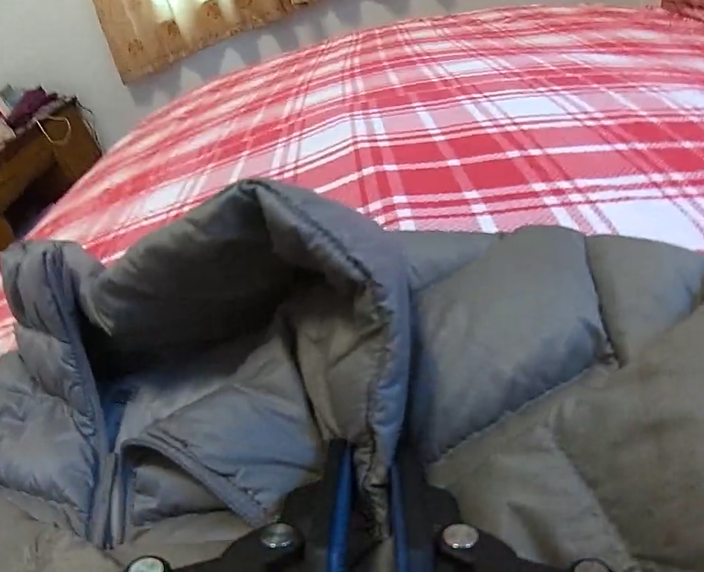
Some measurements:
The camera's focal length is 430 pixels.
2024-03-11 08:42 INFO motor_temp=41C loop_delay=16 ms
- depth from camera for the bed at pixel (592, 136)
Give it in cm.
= 23.3
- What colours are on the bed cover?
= The bed cover is red and white, with some pink.
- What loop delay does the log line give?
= 16 ms
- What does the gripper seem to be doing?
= It seems to be handling a puffer jacket on a bed, perhaps to fold or arrange it.
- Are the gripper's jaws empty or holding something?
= Holding part of the jacket
